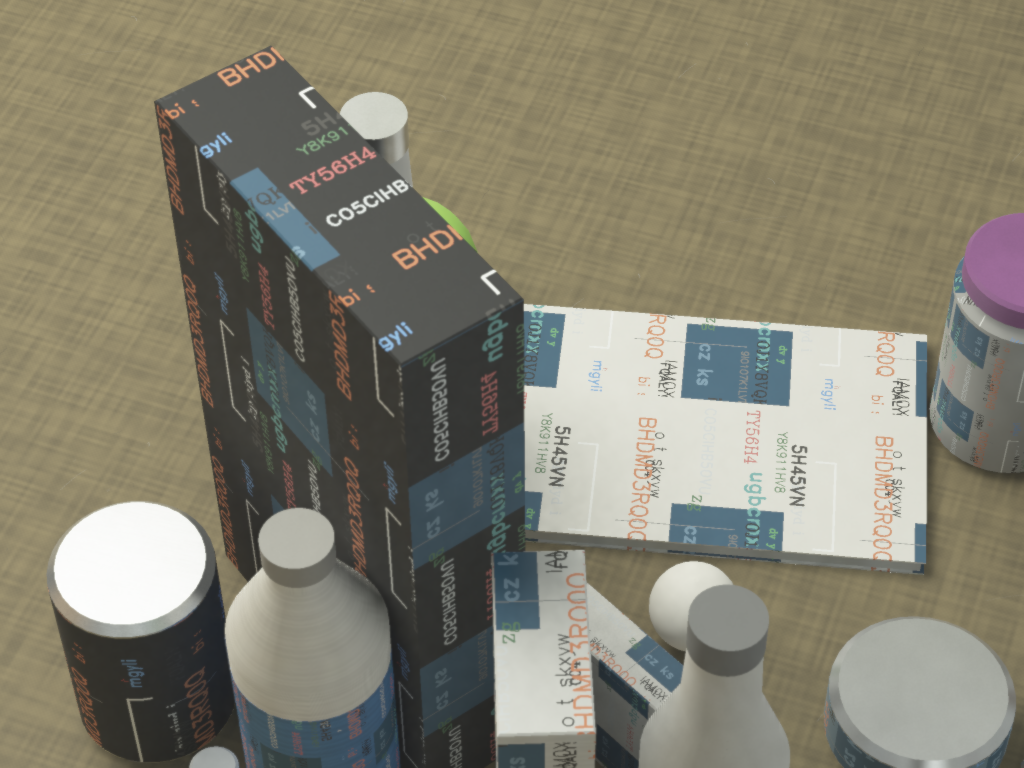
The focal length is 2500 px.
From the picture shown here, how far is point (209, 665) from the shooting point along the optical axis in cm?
112.3

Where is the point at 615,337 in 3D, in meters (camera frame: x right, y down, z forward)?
(0.054, -0.024, 1.313)

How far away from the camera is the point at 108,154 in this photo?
4.651 feet

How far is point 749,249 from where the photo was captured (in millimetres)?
1367

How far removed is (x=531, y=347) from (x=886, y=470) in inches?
7.71

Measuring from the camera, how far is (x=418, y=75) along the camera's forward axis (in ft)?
4.78

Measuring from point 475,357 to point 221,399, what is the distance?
215 millimetres

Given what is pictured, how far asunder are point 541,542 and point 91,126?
39.2 cm

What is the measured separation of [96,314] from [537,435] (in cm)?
25.3

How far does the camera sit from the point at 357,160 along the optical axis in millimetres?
977

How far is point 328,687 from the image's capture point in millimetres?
1017

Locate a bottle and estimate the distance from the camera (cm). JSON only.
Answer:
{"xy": [311, 655], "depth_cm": 101.1}

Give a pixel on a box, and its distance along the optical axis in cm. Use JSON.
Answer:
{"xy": [353, 376], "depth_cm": 95.7}

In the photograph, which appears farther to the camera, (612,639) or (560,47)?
(560,47)

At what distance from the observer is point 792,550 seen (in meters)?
1.22

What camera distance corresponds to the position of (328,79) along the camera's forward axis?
57.35 inches

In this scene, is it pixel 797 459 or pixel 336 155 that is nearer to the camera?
pixel 336 155

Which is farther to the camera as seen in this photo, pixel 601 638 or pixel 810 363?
pixel 810 363

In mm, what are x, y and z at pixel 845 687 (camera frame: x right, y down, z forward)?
(152, 138, 1141)
